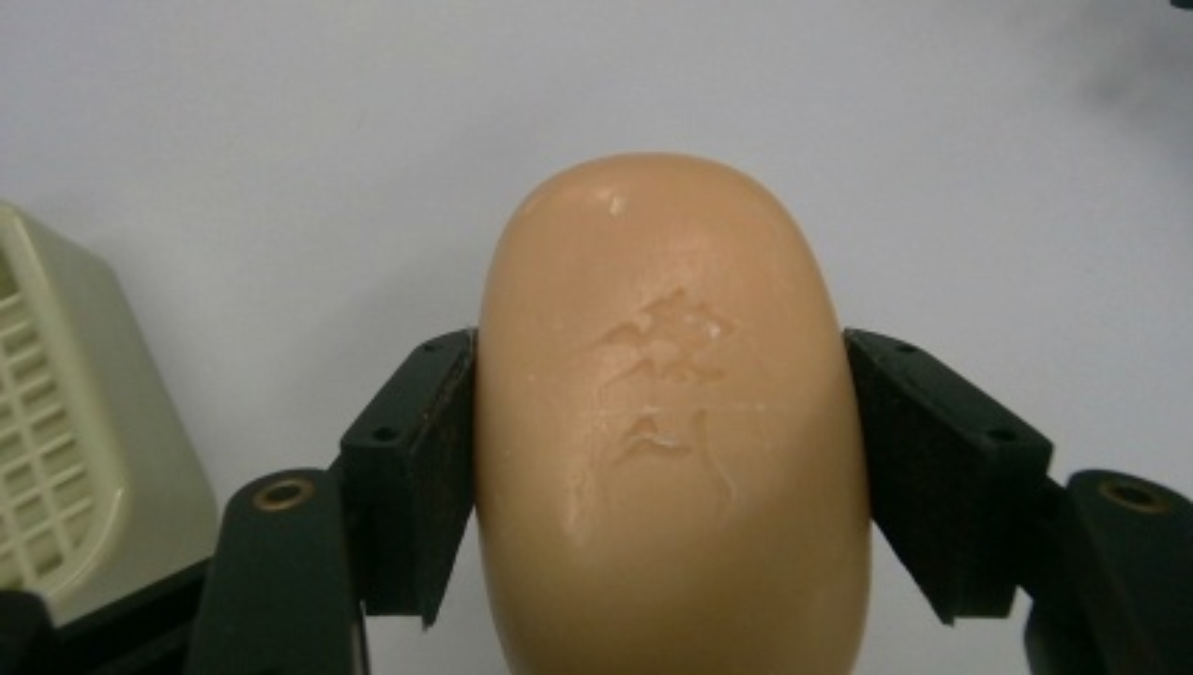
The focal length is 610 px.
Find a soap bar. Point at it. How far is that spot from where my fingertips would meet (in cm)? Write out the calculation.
Where the fingertips would meet: pixel (648, 378), depth ≈ 11.4 cm
Soap bar: pixel (673, 510), depth ≈ 7.3 cm
Ahead = object depth - fingertip depth = 7.3 - 11.4 = -4.1 cm
Right of the fingertips ≈ 0.0 cm
Down from the fingertips ≈ 1.3 cm
Straight-line distance = √(ahead² + right² + down²) = √((-4.1)² + 0.0² + 1.3²) = 4.3 cm
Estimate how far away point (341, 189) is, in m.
0.206
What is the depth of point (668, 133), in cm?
21.7
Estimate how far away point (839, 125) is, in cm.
21.9
